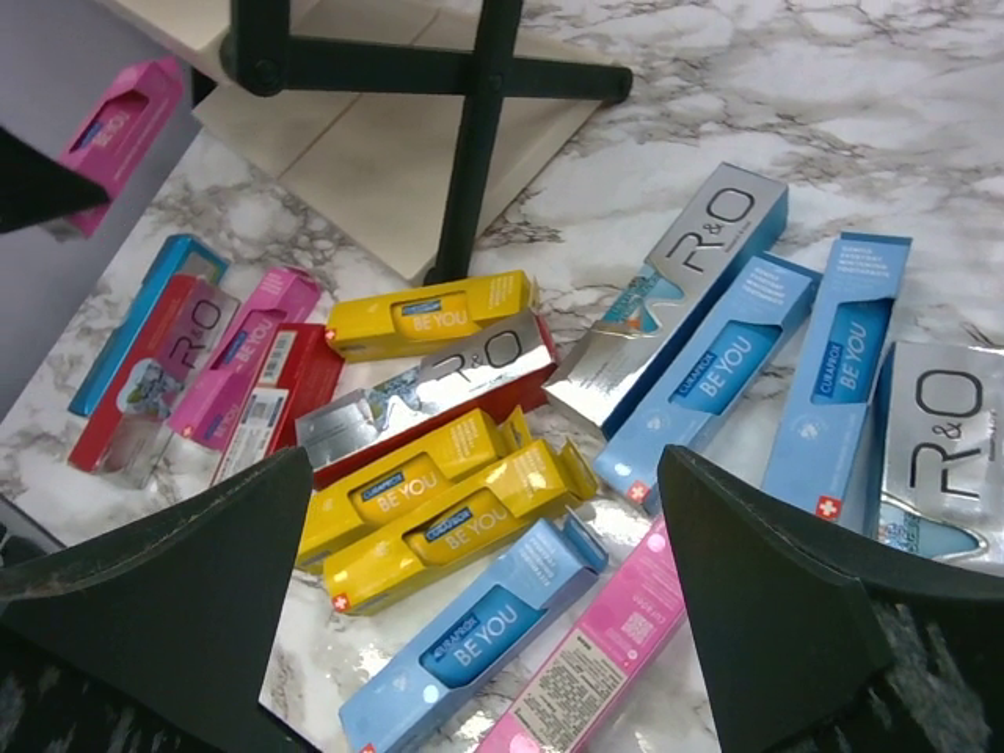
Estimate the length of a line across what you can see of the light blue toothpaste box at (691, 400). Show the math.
Real size ≈ 16.5 cm
Edges: (620, 493), (796, 265)
Size in the image = √((796 − 620)² + (493 − 265)²) = 288 px
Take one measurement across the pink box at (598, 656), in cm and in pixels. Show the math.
Real size ≈ 3.7 cm
Edges: (569, 633), (631, 683)
Size in the image = √((631 − 569)² + (683 − 633)²) = 80 px
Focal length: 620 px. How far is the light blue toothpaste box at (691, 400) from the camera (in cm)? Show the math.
Depth = focal length × real size / size in the image = 620 × 16.5 / 288 = 35.5 cm
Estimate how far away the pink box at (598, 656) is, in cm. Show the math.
Depth = focal length × real size / size in the image = 620 × 3.7 / 80 = 28.7 cm
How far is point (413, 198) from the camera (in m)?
0.51
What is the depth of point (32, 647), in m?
0.06
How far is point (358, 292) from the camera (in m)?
0.53
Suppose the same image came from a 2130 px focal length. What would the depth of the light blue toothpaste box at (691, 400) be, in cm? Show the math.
Depth = focal length × real size / size in the image = 2130 × 16.5 / 288 = 122.0 cm
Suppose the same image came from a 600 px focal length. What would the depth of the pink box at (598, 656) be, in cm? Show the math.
Depth = focal length × real size / size in the image = 600 × 3.7 / 80 = 27.8 cm
